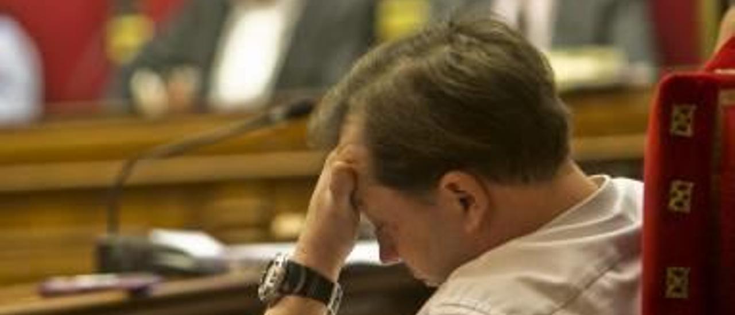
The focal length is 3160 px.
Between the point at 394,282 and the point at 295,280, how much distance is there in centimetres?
245

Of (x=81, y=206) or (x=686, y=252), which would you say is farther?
(x=81, y=206)

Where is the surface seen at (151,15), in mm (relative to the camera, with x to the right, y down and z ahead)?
(-1039, -680, 15187)

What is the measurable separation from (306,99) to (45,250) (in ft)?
9.08

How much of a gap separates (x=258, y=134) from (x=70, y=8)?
5992 mm

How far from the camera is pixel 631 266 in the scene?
329 centimetres

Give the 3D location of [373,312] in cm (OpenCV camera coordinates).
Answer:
(1, 30, 620)

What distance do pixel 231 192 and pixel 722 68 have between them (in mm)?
6501

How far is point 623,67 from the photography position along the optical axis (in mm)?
10484

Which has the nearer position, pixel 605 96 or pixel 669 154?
pixel 669 154

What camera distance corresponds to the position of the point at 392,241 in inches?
135

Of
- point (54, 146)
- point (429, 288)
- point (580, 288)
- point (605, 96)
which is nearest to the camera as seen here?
point (580, 288)

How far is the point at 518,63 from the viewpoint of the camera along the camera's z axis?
10.3ft

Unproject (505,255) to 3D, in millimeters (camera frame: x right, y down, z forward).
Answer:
(138, 98, 3160)

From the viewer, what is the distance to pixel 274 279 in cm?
378

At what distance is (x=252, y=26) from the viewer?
13.2 meters

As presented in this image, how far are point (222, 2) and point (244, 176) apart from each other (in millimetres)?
3818

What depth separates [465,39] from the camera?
3.19m

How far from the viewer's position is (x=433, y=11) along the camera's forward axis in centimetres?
1216

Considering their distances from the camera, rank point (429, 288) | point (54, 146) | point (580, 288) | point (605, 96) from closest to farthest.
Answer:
point (580, 288), point (429, 288), point (605, 96), point (54, 146)

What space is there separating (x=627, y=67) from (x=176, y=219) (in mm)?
1740

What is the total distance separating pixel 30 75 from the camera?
15383mm
